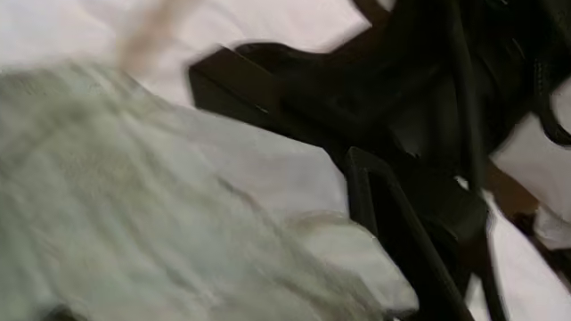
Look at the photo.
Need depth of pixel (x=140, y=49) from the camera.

~0.508 m

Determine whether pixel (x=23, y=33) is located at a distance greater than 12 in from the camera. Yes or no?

yes

